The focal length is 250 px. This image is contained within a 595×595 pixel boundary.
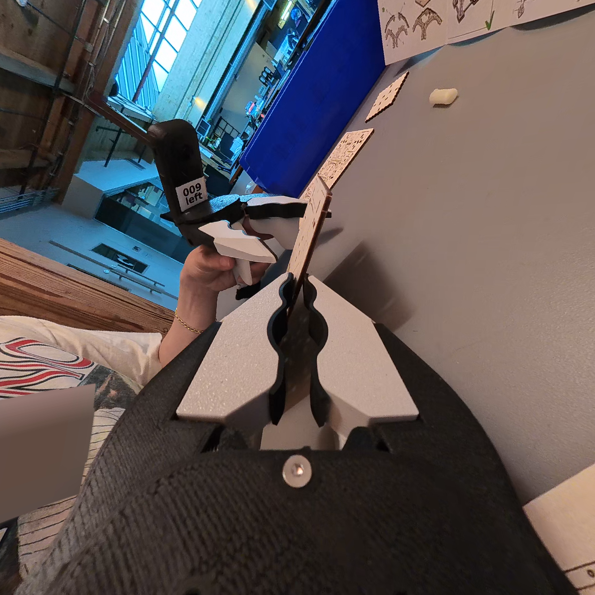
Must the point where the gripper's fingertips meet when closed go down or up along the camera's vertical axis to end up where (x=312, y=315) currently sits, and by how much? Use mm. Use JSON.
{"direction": "down", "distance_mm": 22}

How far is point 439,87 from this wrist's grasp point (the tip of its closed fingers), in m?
0.23

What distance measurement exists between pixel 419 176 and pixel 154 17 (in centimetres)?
680.6

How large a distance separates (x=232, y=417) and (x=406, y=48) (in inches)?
16.51

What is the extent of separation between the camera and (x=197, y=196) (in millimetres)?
295

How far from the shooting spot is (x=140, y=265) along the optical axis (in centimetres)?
455.0

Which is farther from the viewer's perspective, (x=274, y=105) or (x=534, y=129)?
(x=274, y=105)

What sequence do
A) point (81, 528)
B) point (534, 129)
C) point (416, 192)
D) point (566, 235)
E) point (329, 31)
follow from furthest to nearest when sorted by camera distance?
point (329, 31)
point (416, 192)
point (534, 129)
point (566, 235)
point (81, 528)

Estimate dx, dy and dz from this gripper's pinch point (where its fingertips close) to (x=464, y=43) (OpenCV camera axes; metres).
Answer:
(0.154, -0.220, 0.077)

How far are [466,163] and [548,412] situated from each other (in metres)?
0.15

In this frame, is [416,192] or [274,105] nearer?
[416,192]

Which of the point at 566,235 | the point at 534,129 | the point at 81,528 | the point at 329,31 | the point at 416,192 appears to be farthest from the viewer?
the point at 329,31

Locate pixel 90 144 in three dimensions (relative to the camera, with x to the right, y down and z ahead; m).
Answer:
(-3.744, -2.765, 4.504)

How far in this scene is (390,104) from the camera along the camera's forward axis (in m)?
0.29

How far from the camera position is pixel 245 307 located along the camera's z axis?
0.336 feet

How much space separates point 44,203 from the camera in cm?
411.5

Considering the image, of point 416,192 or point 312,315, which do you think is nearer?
point 312,315

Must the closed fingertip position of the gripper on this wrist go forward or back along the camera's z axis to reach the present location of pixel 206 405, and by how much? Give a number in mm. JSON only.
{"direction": "back", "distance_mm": 87}

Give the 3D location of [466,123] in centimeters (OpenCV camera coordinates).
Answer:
(12.0, -12.4, 17.8)

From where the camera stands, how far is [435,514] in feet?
0.14

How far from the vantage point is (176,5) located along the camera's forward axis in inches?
174.93

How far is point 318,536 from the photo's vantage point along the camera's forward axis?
42 millimetres

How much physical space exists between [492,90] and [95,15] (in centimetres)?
565.6

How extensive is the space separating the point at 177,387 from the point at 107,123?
656.1 centimetres

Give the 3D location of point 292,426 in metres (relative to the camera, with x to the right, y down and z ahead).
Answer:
(-0.003, 0.090, 0.175)

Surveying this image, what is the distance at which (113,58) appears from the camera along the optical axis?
12.120ft

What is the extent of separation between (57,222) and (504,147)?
5.62 m
